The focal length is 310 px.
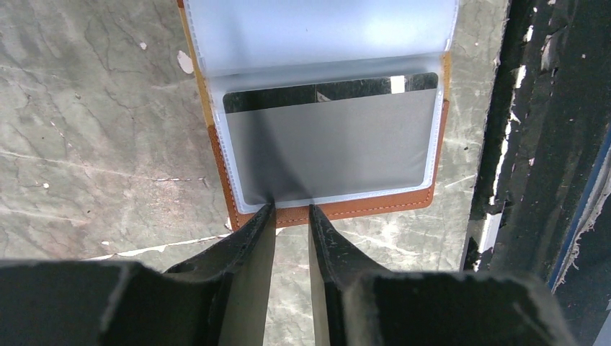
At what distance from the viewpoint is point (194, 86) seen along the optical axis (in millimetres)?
124

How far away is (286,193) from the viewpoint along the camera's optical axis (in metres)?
0.14

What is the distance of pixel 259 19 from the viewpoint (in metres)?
0.10

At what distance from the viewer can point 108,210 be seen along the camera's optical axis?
143 mm

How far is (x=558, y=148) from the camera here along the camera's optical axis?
6.52 inches

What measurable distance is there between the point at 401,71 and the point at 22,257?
0.19 metres

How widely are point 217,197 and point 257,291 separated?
0.06 metres

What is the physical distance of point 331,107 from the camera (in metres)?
0.12

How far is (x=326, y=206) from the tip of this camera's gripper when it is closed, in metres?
0.02

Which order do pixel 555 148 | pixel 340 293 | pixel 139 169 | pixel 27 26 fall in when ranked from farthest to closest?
1. pixel 555 148
2. pixel 139 169
3. pixel 27 26
4. pixel 340 293

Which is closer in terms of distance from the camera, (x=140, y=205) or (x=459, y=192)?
(x=140, y=205)

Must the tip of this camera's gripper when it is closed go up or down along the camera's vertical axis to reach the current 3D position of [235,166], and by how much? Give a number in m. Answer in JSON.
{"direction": "up", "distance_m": 0.021}

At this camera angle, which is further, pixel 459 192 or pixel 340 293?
pixel 459 192

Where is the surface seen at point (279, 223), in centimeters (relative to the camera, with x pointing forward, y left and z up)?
(15.4, 1.3, -2.4)

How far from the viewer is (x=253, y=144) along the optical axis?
0.422 feet

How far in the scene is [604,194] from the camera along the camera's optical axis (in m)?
0.18

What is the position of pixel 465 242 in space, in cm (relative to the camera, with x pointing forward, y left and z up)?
(19.0, -9.9, -4.2)

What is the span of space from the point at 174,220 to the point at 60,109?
0.07 metres

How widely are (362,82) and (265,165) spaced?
52 mm

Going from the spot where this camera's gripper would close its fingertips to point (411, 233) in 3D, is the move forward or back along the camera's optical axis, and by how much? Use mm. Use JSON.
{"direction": "forward", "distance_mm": 30}

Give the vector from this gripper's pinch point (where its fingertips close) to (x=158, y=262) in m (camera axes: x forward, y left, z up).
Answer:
(0.011, 0.070, -0.028)

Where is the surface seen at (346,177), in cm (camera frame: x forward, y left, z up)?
(14.2, -1.9, -0.1)

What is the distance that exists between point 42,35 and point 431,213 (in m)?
0.19

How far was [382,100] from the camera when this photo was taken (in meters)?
0.12

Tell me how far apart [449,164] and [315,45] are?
0.314 feet

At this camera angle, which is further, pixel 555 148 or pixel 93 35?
pixel 555 148

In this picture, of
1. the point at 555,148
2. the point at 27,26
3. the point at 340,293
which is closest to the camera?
the point at 340,293
